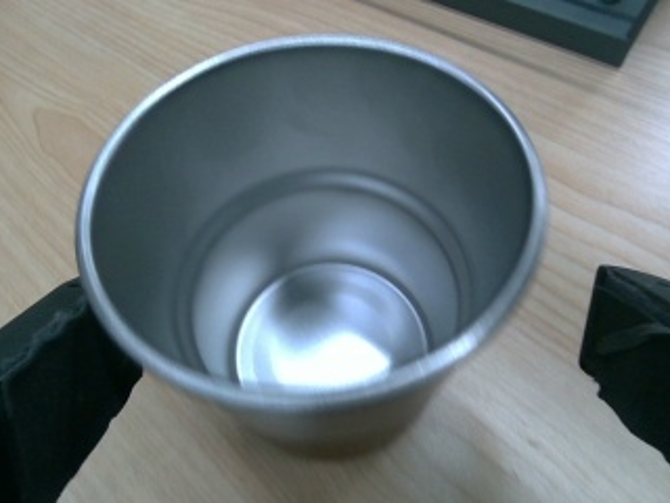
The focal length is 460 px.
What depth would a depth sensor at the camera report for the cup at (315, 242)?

5.6 in.

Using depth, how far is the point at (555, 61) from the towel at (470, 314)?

I don't see the towel anywhere in the frame.

